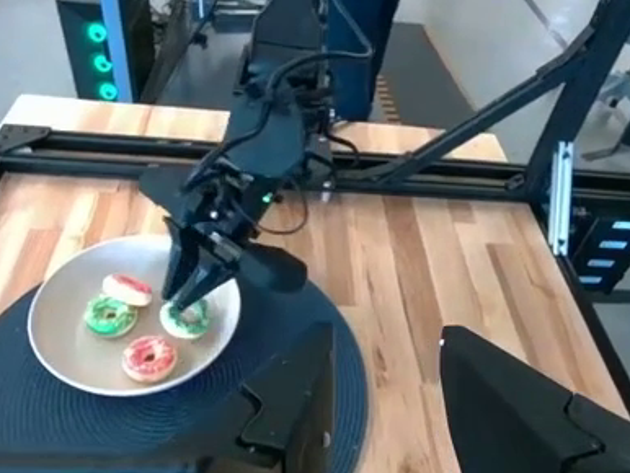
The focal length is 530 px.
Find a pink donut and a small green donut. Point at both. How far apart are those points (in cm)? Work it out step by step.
Pink donut: pixel (149, 354), depth: about 50.1 cm
Small green donut: pixel (110, 317), depth: about 52.4 cm
Gap across the image: about 5.8 cm
Depth gap = 52.4 - 50.1 = 2.3 cm
Straight-line distance = sqrt(gap across the image^2 + depth gap^2) = sqrt(5.8^2 + 2.3^2) = 6.2 cm
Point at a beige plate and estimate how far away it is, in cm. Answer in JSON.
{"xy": [80, 354], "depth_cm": 50.7}
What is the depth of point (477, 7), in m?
3.716
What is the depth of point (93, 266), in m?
0.563
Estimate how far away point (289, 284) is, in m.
0.476
